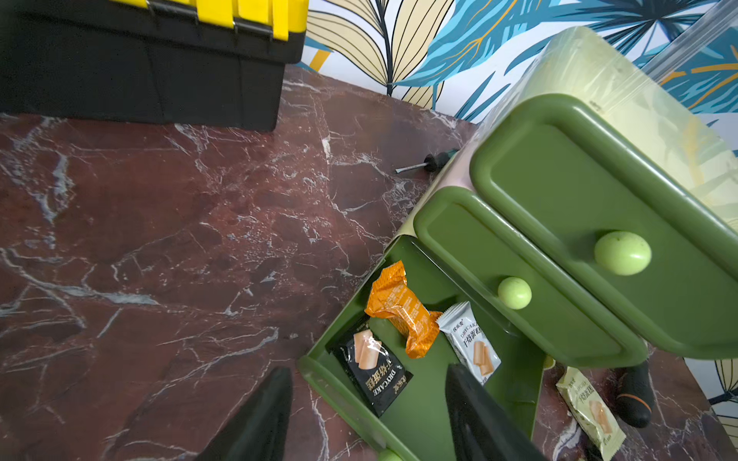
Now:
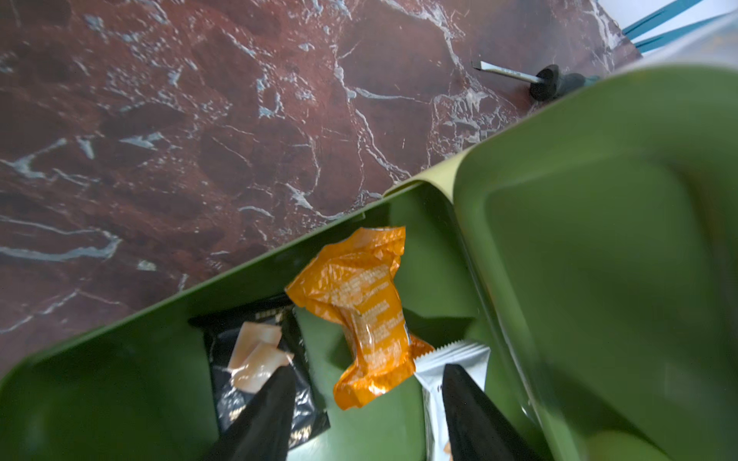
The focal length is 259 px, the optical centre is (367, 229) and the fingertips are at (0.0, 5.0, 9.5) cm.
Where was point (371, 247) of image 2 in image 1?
[390, 276]
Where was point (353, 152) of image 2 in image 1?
[358, 239]
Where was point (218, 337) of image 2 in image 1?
[346, 346]
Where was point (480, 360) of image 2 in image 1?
[467, 307]
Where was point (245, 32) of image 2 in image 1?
[289, 209]
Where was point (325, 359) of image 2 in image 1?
[395, 345]
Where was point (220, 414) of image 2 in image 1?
[361, 386]
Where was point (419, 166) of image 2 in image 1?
[391, 231]
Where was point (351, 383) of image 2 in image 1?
[412, 348]
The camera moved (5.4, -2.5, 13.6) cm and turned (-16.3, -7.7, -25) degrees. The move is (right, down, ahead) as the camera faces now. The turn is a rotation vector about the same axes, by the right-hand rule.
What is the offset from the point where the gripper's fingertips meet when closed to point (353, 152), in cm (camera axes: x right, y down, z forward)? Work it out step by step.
In image 1: (358, 239)
Lens distortion: small
Corrected for the turn = (358, 239) rotated by (16.3, 7.7, 25) degrees = (405, 169)
Shift in x = 405 - 353 = 52 px
Pixels from centre = 405 - 367 = 38 px
Depth = (focal length * move right - pixels from centre * move ahead) / shift = (259 * 5.4 - 38 * 13.6) / 52 = (1398.6 - 516.8) / 52 = 881.8 / 52 = 17.0 cm
Right of the camera: about -1.0 cm
Down from the camera: about -4.8 cm
From the fingertips = (right, down, depth) - fingertips = (-1.0, -4.8, 17.0) - (0.0, 5.0, 9.5) = (-1.0, -9.8, 7.5) cm
Between the fingers? no
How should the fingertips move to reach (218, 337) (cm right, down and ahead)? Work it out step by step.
In image 1: (346, 346)
Lens distortion: small
Corrected for the turn = (346, 346) rotated by (16.3, 7.7, 25) degrees = (352, 256)
Shift in x = 352 - 218 = 134 px
Pixels from centre = 352 - 367 = -15 px
Depth = (focal length * move right - pixels from centre * move ahead) / shift = (259 * 5.4 - (-15) * 13.6) / 134 = (1398.6 - (-204)) / 134 = 1602.6 / 134 = 12.0 cm
Right of the camera: about -7.0 cm
Down from the camera: about 4.7 cm
From the fingertips = (right, down, depth) - fingertips = (-7.0, 4.7, 12.0) - (0.0, 5.0, 9.5) = (-7.0, -0.3, 2.5) cm
Between the fingers? no
